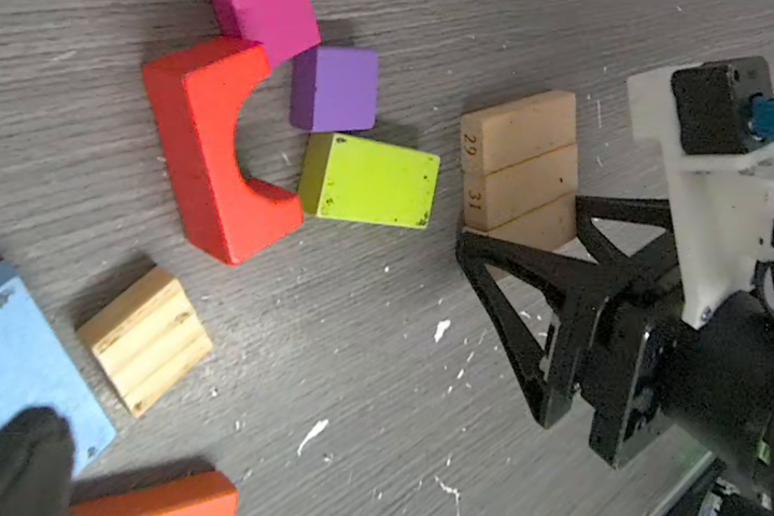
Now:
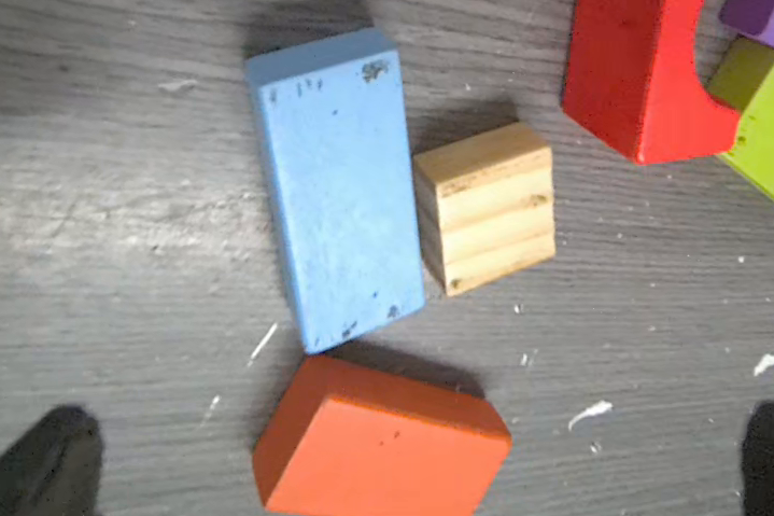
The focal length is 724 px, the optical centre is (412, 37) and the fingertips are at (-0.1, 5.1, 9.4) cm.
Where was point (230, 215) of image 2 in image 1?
out of view
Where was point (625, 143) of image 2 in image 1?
[223, 255]
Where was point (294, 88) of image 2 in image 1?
out of view
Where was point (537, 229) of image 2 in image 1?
[191, 337]
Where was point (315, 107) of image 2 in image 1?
out of view
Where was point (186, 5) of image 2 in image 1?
out of view
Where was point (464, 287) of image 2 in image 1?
[147, 405]
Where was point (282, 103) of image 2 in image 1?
out of view
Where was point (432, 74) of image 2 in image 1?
[68, 268]
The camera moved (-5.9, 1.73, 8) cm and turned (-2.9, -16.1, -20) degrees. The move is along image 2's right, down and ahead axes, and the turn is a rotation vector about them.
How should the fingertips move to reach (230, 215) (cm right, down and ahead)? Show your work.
Same point in image 1: out of view, so can't triangulate
Depth ~ 15.5 cm
Right of the camera ~ -3.9 cm
Down from the camera ~ 3.6 cm
Offset = (right, down, depth) - fingertips = (-3.9, 3.6, 15.5) - (-0.1, 5.1, 9.4) = (-3.8, -1.5, 6.1) cm
Between the fingers? no
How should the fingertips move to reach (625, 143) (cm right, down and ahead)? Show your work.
Same point in image 1: (223, 255)
Lens distortion: small
Corrected for the turn = (223, 255) rotated by (2.9, 16.1, 20) degrees = (375, 168)
Disparity in x = 375 - 625 = -250 px
Pixels from centre = 375 - 412 = -37 px
Depth = (focal length * move right - pixels from centre * move ahead) / disparity = (724 * (-5.9) - (-37) * 8) / (-250) = (-4271.6 - (-296)) / (-250) = -3975.6 / (-250) = 15.9 cm
Right of the camera = (x - centre x) * depth / focal length = (625 - 412) * 15.9 / 724 = 4.7 cm
Down from the camera = (y - centre y) * depth / focal length = (143 - 37) * 15.9 / 724 = 2.3 cm
Offset = (right, down, depth) - fingertips = (4.7, 2.3, 15.9) - (-0.1, 5.1, 9.4) = (4.8, -2.8, 6.5) cm
Between the fingers? no
